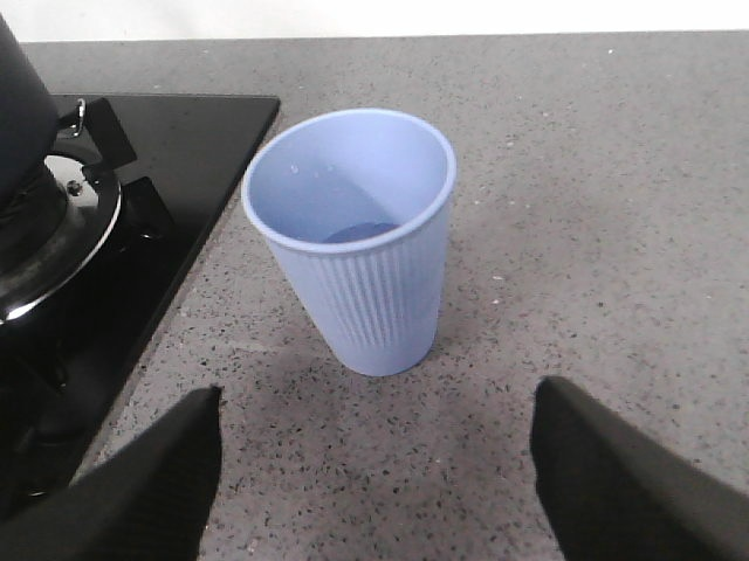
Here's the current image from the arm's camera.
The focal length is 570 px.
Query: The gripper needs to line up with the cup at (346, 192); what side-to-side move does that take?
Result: Left 1.3 cm.
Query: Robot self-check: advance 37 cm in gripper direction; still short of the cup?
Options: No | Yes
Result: No
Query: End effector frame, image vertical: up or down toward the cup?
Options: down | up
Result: up
